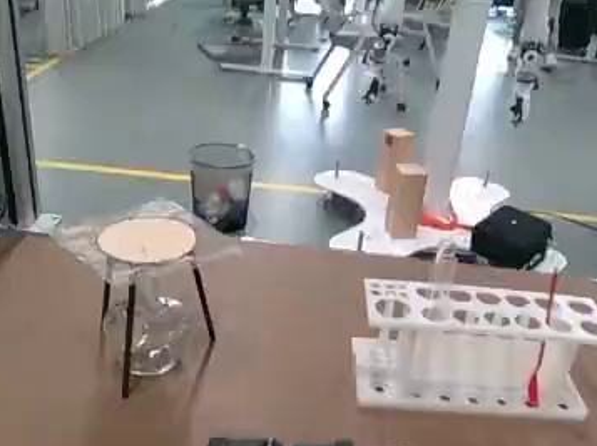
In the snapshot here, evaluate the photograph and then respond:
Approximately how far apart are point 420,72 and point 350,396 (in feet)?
16.354

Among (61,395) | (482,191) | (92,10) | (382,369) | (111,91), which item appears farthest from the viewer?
(92,10)

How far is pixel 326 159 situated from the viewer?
333.0cm

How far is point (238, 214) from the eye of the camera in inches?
98.95

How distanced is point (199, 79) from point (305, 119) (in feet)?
3.226

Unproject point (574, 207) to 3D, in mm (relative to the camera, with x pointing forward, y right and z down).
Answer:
(3038, 1312, -71)

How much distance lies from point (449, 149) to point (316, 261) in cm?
169.0

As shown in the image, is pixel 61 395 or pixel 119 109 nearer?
pixel 61 395

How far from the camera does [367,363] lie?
627 mm

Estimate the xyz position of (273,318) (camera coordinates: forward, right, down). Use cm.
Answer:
(69.7, -2.7, 10.4)

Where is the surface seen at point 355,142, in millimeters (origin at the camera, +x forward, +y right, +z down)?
(3592, 314, -437)

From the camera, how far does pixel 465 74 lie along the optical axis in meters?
2.264

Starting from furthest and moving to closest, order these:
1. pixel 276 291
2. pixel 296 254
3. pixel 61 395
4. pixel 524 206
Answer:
pixel 524 206
pixel 296 254
pixel 276 291
pixel 61 395

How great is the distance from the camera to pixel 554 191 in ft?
10.573

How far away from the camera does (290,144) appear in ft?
11.365

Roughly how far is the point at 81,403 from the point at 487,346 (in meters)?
0.362

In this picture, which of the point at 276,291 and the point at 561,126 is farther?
the point at 561,126

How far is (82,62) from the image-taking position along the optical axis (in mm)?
4574

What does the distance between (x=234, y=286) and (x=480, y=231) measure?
1.624 m

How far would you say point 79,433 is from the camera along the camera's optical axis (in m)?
0.525

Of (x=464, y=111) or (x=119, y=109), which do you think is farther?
(x=119, y=109)

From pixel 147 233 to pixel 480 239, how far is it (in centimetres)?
180.7

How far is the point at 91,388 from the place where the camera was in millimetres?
576
